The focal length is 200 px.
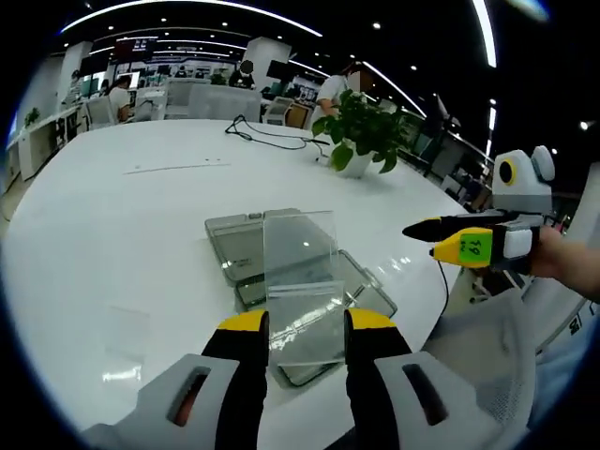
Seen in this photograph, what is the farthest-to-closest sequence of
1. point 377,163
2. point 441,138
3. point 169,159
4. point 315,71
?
point 315,71 → point 441,138 → point 377,163 → point 169,159

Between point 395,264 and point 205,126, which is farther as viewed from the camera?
point 205,126

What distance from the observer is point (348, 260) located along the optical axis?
0.261m

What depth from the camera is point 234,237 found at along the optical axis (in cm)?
25.0

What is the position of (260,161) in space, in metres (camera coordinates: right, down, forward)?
(-0.131, -0.180, 0.547)

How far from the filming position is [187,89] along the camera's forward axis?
3.650 feet

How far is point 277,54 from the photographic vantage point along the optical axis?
151.26 inches

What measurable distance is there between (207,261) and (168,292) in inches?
2.81

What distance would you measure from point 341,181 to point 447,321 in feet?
1.645

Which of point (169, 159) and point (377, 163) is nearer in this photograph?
point (169, 159)

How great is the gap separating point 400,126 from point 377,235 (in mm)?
424

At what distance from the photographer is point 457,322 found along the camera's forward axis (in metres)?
0.225

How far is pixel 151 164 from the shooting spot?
365mm

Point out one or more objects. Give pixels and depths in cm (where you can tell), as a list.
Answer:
- white bench (113,245)
- upright clear divider (300,262)
- potted plant (361,131): 56.5 cm
- open plastic box (234,236): 25.1 cm

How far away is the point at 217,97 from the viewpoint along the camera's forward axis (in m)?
0.848

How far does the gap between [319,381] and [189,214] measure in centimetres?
30.4

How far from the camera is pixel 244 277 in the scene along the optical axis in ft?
0.657

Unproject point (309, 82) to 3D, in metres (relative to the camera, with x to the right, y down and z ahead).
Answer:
(0.134, -3.893, 4.428)
